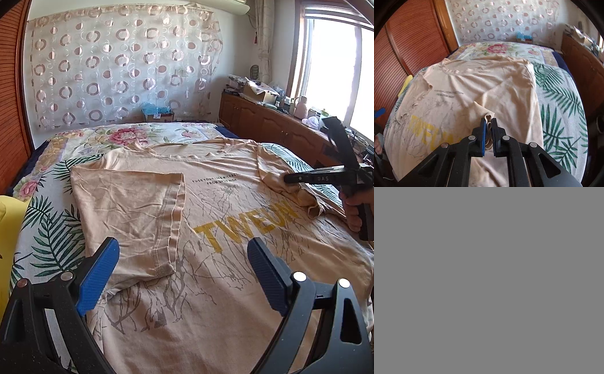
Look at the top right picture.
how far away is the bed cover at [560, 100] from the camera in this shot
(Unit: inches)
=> around 5.1 in
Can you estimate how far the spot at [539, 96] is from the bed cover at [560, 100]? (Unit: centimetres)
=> around 5.0 cm
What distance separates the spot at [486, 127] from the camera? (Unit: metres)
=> around 0.106 m
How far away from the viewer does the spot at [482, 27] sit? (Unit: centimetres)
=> around 140.1 cm
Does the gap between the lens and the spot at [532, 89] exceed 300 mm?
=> no
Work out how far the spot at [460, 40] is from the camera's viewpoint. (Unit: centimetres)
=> around 173.8 cm
